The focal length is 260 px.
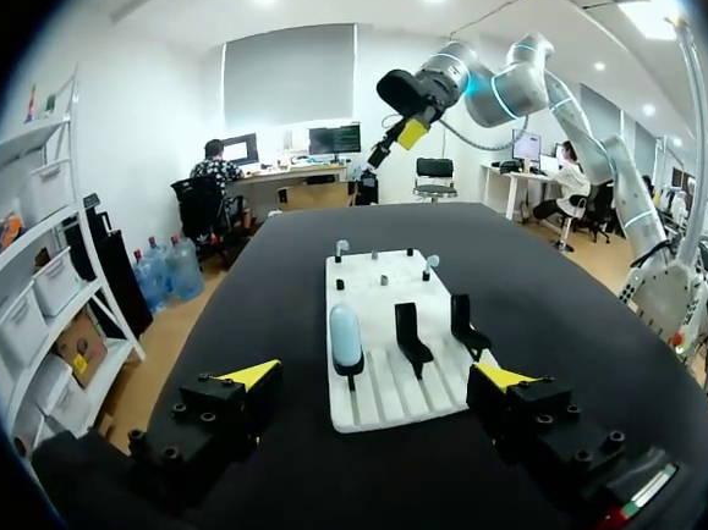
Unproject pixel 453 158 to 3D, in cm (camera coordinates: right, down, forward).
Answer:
(114.1, -127.0, 268.6)

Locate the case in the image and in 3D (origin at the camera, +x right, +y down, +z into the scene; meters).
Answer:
(346,335), at (-0.006, 0.055, 0.197)

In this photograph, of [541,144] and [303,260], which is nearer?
[303,260]

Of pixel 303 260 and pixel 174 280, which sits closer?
pixel 303 260

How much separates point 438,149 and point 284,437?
307.1 cm

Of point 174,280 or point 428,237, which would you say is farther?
point 174,280

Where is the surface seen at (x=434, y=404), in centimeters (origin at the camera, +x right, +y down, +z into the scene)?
(6.3, 11.3, 17.8)

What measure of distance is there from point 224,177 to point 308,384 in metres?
2.229

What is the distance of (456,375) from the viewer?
0.201m

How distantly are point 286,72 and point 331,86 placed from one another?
0.558m

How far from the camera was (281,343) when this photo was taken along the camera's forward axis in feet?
0.880

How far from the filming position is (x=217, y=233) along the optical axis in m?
1.930

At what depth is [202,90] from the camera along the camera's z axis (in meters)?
2.149

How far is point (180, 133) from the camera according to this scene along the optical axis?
1.957 m

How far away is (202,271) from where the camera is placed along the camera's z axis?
2074mm

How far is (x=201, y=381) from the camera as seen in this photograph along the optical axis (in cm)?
7.1

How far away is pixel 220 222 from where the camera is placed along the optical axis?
1.915 metres

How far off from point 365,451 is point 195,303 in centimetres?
194.0
